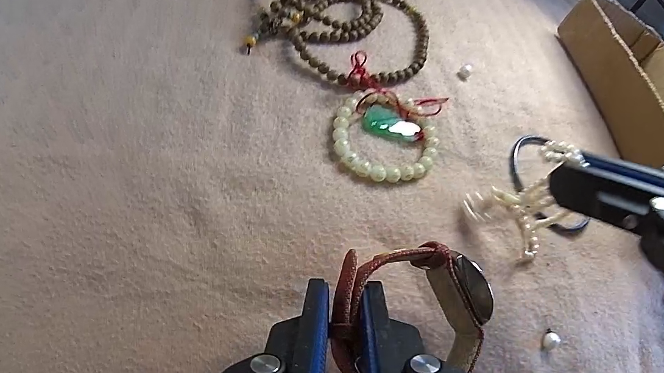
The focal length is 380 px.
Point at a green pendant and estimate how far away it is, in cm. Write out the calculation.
Location: (382, 121)
Opposite edges: (363, 116), (420, 130)
Span in the image = sqrt((420 - 363)^2 + (130 - 116)^2) = 59 px
Actual span: about 3.3 cm
Distance from the camera = focal length * actual span / span in the image = 380 * 3.3 / 59 = 21.3 cm
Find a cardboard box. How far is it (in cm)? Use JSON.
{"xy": [656, 115], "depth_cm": 20.3}
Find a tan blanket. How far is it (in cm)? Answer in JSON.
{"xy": [94, 198], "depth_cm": 14.2}
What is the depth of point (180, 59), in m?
0.186
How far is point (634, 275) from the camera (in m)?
0.199
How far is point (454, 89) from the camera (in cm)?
22.7
